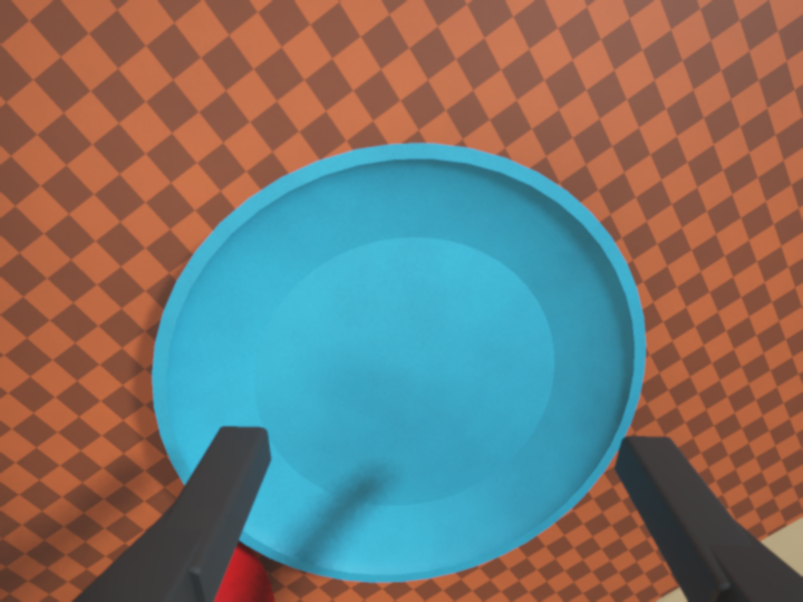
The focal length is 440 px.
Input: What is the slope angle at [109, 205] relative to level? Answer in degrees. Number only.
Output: 0
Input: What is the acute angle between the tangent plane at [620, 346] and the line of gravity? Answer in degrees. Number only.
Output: 60
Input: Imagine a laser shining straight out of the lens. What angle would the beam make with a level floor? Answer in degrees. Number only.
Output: 69
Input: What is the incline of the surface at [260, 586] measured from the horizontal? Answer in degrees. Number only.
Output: 90
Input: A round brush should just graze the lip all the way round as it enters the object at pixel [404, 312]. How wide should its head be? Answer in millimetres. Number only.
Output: 144
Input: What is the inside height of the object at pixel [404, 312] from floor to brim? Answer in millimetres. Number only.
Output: 10
